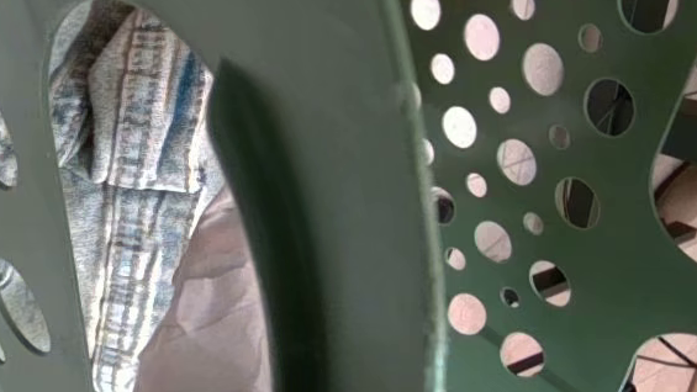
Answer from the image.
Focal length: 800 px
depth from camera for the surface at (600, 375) The depth is 26.5 centimetres.
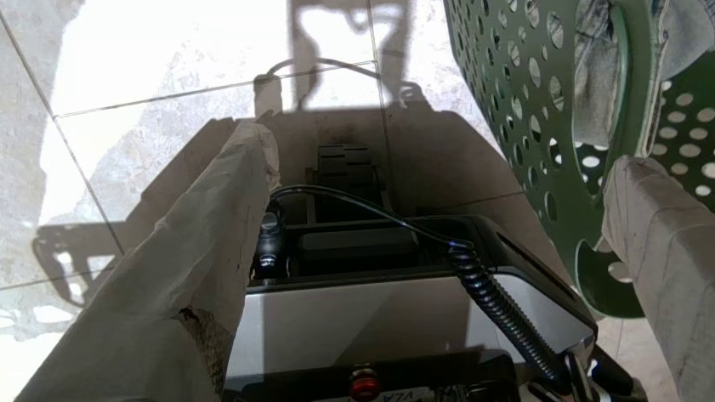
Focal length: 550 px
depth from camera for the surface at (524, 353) The depth is 48.0 centimetres.
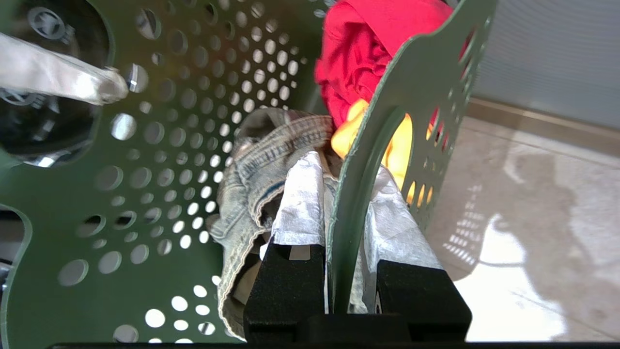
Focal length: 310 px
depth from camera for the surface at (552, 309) The depth is 49.9 centimetres.
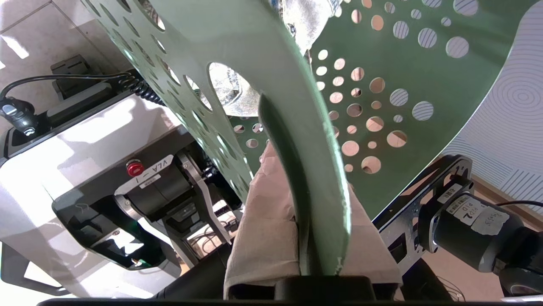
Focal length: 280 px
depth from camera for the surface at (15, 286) The depth is 51.2 centimetres.
